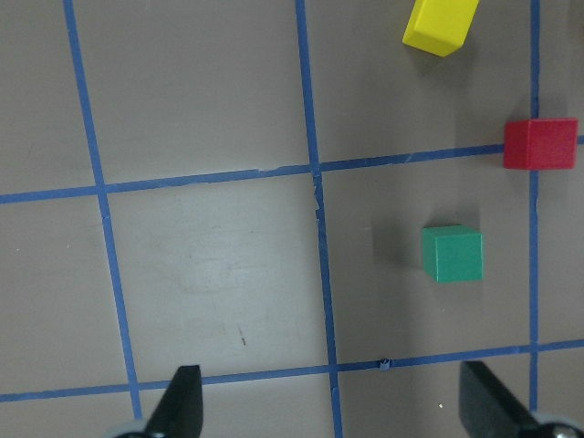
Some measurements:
Input: Need the left-right offset of the red block wrt the fingertips. [cm]
Output: 22.7 centimeters to the right
Input: Along the approach direction, how far must the gripper still advance to reach the red block in cm?
Output: Roughly 26.5 centimeters
Input: in gripper-cam coordinates, is the red block an up move or a down move?
Output: Up
